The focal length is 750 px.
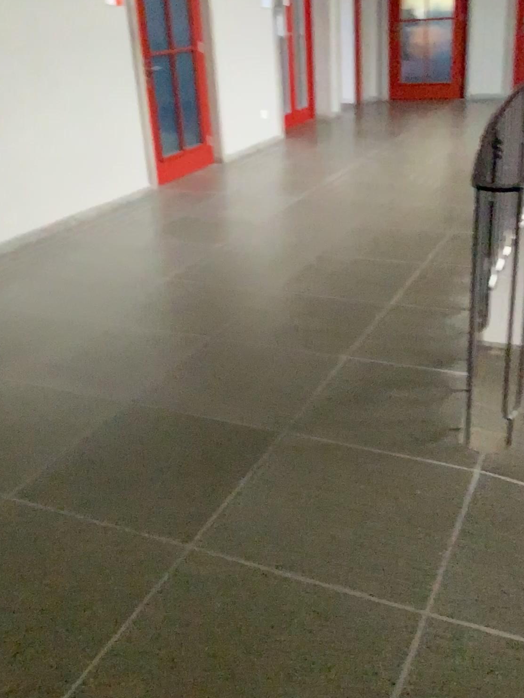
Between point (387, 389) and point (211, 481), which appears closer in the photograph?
point (211, 481)

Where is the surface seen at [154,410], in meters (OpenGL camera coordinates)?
(-0.41, -0.24, -2.91)

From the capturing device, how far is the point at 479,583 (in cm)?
198

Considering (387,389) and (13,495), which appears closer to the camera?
(13,495)

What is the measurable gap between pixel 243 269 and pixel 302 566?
2555 mm

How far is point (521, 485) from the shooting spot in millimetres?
2364

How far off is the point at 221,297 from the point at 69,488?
5.73 ft

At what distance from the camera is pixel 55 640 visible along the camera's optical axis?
189 centimetres

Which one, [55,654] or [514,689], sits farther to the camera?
[55,654]

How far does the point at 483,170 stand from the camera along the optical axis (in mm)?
3222

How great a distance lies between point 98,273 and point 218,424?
201 centimetres

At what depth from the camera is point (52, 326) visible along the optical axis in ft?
12.4

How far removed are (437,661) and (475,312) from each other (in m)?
1.76

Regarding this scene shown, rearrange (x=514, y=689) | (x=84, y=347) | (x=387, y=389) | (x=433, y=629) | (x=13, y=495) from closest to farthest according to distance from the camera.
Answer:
1. (x=514, y=689)
2. (x=433, y=629)
3. (x=13, y=495)
4. (x=387, y=389)
5. (x=84, y=347)

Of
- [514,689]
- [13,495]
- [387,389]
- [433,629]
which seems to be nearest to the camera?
[514,689]

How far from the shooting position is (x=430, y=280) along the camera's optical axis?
410 cm

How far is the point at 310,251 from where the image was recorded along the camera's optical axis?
4641 mm

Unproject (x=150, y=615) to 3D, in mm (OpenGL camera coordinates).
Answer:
(-282, -678, -1951)

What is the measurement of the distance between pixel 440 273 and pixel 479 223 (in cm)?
104

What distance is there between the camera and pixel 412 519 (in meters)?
2.24

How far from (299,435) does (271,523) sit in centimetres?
50

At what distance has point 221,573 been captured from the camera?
2086 mm

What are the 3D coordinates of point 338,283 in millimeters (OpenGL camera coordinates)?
(417, 357, -4107)
